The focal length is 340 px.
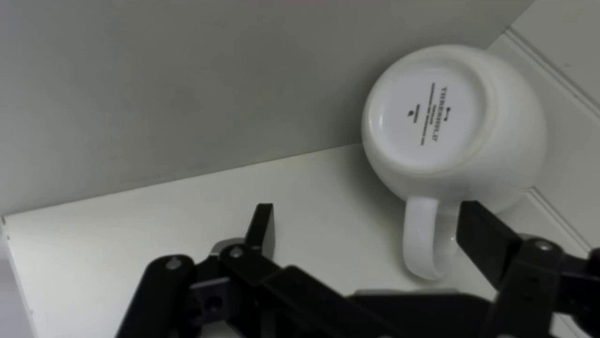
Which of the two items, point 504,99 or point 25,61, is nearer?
point 25,61

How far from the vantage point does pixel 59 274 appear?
0.115 metres

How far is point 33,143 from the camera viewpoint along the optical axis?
0.100 meters

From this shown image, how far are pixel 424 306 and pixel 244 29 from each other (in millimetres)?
98

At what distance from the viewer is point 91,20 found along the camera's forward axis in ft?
0.268

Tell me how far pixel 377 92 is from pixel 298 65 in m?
0.064

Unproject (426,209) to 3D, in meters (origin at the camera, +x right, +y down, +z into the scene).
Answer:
(0.064, 0.020, 0.177)

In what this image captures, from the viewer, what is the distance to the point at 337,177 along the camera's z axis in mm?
218

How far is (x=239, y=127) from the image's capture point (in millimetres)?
151

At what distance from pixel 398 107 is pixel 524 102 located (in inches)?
2.30

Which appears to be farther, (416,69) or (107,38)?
(416,69)

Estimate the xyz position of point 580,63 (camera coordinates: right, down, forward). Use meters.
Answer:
(0.188, -0.072, 0.233)

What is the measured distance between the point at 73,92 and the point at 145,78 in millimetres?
19

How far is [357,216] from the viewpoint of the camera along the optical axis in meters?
0.207

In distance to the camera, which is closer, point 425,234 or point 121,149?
point 121,149

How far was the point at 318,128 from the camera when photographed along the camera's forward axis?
19.6cm

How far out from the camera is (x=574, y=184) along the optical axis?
0.751ft

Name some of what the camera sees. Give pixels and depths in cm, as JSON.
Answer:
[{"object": "white mug", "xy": [450, 112], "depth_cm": 16.8}]
